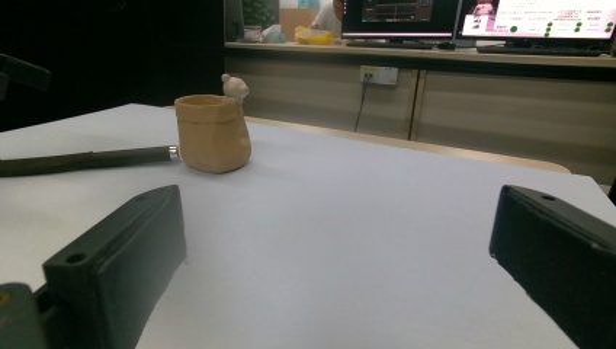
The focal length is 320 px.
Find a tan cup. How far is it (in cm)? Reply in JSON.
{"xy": [214, 138], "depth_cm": 34.6}
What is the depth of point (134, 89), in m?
1.171
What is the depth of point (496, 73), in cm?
127.6
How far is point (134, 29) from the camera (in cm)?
114.8
